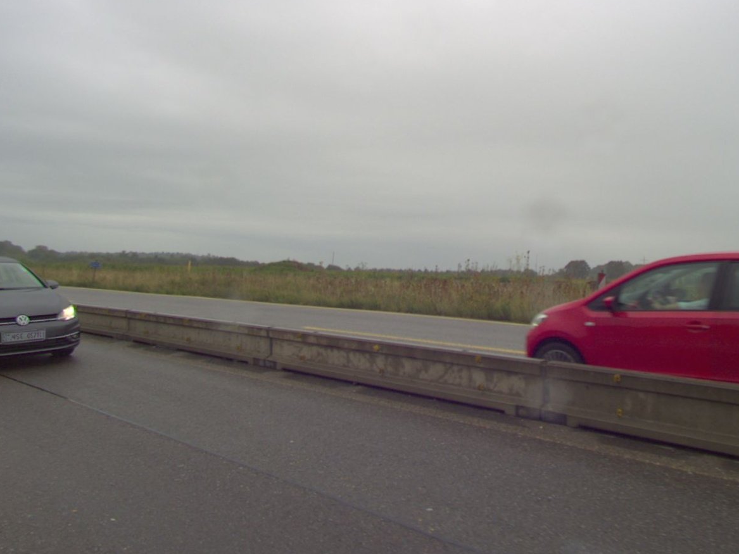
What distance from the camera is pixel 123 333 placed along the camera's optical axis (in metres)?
11.2

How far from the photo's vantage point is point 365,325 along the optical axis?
1337cm

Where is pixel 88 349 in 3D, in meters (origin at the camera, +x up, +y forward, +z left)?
(-1.08, 10.40, 4.36)

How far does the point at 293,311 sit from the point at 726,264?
42.9 feet

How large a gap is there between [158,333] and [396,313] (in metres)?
8.16

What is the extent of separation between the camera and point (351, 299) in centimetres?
2138

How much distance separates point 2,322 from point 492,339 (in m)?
7.43

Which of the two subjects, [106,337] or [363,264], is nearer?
[106,337]

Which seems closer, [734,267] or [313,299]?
[734,267]

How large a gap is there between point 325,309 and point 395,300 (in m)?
3.36

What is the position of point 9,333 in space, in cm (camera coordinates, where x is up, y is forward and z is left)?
(-77, 956, 510)

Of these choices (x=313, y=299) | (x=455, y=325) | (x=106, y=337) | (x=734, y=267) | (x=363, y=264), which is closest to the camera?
(x=734, y=267)

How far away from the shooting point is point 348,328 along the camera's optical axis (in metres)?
12.8

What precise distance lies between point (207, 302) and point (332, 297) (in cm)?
387

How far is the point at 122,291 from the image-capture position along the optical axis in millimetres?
28753

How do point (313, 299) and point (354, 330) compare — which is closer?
point (354, 330)

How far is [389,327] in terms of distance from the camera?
12.9 metres

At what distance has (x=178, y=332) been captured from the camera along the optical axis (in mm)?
9948

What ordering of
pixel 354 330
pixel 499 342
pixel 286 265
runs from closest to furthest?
pixel 499 342 < pixel 354 330 < pixel 286 265

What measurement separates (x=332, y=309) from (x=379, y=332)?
19.8 feet

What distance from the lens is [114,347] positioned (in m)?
10.5

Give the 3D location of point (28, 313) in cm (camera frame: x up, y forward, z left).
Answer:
(-52, 991, 504)

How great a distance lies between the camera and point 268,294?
21870mm
